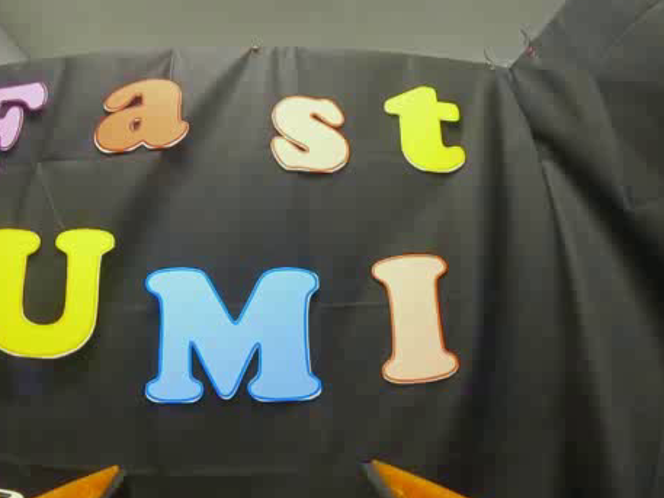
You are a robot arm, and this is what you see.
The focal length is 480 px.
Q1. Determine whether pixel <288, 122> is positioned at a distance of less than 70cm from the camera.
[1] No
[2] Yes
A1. 1

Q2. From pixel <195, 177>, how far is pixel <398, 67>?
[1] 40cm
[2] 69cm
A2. 2

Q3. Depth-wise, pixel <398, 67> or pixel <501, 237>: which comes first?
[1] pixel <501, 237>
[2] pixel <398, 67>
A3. 1

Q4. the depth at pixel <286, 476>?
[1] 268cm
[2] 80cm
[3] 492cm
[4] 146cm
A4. 2

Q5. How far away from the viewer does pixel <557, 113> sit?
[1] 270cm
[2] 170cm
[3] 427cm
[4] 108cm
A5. 4

